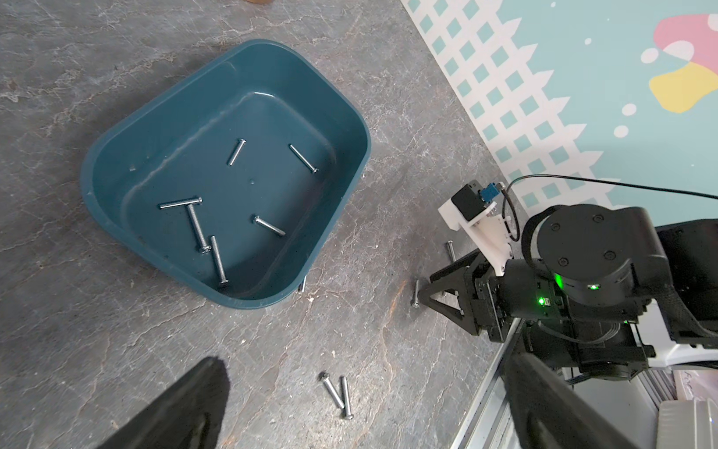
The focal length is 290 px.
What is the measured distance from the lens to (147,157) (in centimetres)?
24.6

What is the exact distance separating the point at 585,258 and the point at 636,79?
514mm

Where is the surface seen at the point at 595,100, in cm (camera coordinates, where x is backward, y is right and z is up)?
(-54.7, 45.4, 22.5)

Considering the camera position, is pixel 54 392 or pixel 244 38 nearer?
pixel 54 392

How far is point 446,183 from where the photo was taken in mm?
507

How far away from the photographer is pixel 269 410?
254 mm

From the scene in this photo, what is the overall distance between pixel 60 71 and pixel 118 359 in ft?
0.752

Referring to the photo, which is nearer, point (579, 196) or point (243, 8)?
point (243, 8)

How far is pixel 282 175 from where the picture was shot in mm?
329

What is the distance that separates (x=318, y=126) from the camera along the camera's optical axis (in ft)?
1.207

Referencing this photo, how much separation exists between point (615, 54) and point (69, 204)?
782 mm

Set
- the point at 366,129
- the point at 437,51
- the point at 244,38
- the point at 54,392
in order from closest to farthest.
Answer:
the point at 54,392 < the point at 366,129 < the point at 244,38 < the point at 437,51

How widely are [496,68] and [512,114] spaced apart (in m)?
0.103

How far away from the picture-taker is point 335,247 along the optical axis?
1.122ft

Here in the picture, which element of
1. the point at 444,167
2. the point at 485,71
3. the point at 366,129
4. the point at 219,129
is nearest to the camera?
the point at 219,129

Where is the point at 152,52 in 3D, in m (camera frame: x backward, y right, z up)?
(-0.294, -0.212, 0.165)

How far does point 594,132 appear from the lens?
1.855 feet

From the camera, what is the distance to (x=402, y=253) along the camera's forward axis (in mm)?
397

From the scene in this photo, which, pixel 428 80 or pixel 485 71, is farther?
pixel 485 71

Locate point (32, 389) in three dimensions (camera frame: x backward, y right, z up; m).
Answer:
(-0.188, -0.201, -0.094)

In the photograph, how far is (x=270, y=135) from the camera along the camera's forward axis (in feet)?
1.103

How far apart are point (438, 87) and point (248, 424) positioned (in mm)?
615

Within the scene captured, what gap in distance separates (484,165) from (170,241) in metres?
0.564
